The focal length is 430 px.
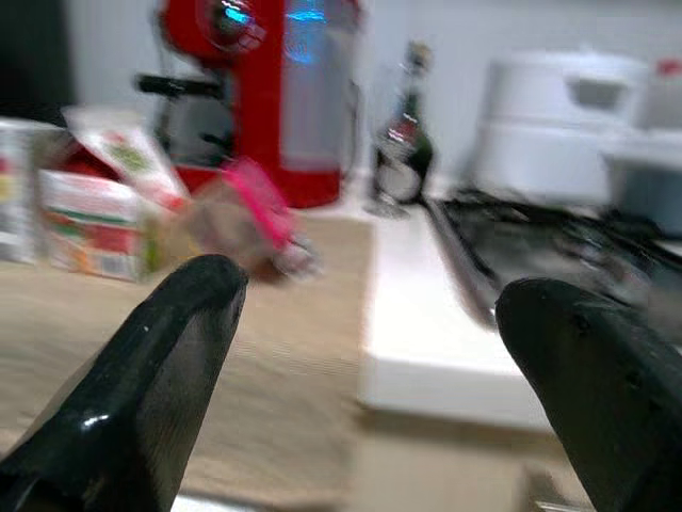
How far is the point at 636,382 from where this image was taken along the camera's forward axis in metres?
0.063

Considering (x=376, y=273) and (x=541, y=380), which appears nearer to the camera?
(x=541, y=380)

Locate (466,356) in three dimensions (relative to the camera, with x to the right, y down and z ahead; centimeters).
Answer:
(7.2, 6.0, 24.6)

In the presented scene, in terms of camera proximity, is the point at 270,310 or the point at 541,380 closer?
the point at 541,380

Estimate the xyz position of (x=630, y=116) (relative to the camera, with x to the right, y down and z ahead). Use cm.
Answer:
(32.3, -15.1, 47.7)

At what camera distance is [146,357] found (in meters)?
0.061

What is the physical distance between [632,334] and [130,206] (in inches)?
10.75

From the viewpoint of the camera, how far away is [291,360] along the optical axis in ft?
0.755

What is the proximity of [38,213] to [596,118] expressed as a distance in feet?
1.779

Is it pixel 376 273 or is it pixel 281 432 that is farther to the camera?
pixel 376 273

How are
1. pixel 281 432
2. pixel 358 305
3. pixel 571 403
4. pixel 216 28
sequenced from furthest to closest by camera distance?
pixel 216 28 → pixel 358 305 → pixel 281 432 → pixel 571 403

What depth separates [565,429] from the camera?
81 millimetres

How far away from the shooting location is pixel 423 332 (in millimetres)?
267

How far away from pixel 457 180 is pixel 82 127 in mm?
599

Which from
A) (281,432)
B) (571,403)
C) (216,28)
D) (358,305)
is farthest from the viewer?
(216,28)

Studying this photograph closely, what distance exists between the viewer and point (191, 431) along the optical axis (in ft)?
0.252

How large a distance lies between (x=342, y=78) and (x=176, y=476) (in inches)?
22.07

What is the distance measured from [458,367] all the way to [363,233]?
25.9 cm

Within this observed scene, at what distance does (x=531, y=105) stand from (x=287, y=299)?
0.394 m

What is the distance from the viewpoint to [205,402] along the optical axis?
8.3cm

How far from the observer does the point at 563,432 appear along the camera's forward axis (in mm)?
82

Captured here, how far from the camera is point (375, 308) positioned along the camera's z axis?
0.952 feet

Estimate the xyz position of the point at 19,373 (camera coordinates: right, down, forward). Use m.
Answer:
(-0.182, 0.069, 0.244)
